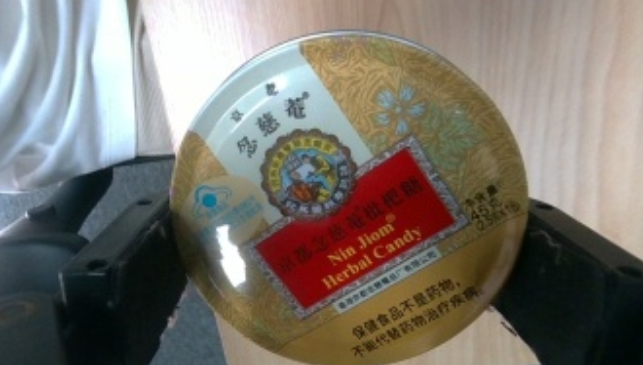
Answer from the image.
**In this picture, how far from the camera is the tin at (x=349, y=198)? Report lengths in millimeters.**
Around 78 millimeters

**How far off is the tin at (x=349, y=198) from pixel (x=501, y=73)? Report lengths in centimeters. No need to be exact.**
Around 19 centimeters

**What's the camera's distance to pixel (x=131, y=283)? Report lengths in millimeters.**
Around 68 millimeters

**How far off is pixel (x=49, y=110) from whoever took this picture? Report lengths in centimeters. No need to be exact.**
Around 26 centimeters

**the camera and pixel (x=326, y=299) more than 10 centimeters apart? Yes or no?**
No

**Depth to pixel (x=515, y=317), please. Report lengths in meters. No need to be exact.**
Around 0.09 meters

